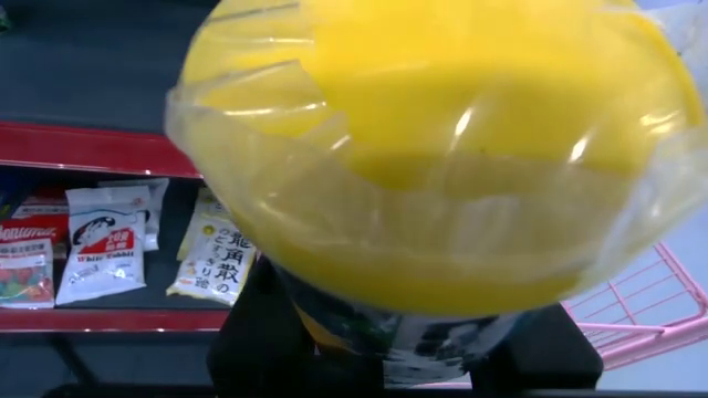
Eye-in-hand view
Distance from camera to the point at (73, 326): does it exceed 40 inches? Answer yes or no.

no

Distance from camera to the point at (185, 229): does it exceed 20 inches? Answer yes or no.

yes

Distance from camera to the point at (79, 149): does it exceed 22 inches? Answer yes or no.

no

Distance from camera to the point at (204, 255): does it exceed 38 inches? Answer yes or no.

no

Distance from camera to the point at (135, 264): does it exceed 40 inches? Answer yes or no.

no

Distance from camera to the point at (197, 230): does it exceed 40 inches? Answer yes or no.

no

